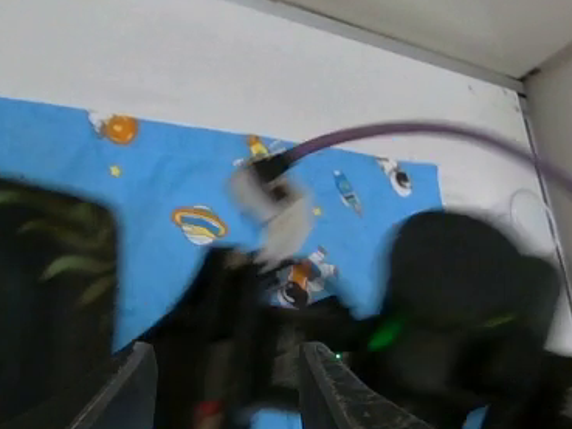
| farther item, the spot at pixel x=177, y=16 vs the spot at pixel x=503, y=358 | the spot at pixel x=177, y=16 |
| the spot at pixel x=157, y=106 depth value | 57.1 cm |
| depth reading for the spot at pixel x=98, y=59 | 55.3 cm |
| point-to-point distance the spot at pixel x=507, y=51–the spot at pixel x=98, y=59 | 63.1 cm |
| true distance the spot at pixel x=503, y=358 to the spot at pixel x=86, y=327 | 20.7 cm |
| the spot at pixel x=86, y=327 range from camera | 31.4 cm |
